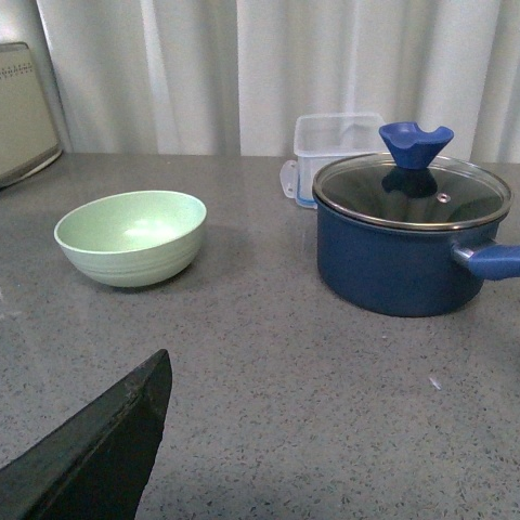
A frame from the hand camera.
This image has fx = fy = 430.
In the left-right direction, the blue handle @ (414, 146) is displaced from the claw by 7.7 cm to the right.
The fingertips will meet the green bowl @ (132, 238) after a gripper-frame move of 19.1 cm to the left, 13.4 cm down and 33.1 cm forward.
